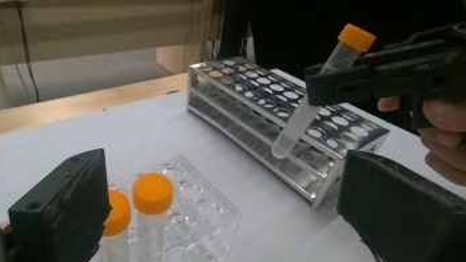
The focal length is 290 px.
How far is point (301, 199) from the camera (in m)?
0.33
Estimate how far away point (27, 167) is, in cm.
32.4
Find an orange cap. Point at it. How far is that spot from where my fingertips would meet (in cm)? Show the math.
Where the fingertips would meet: pixel (219, 165), depth ~ 11.2 cm
Orange cap: pixel (152, 185), depth ~ 15.0 cm
Ahead = object depth - fingertip depth = 15.0 - 11.2 = 3.8 cm
Right of the fingertips ~ -3.1 cm
Down from the fingertips ~ 1.1 cm
Straight-line distance = sqrt(ahead**2 + right**2 + down**2) = sqrt(3.8**2 + (-3.1)**2 + 1.1**2) = 5.0 cm
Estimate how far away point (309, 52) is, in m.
1.23
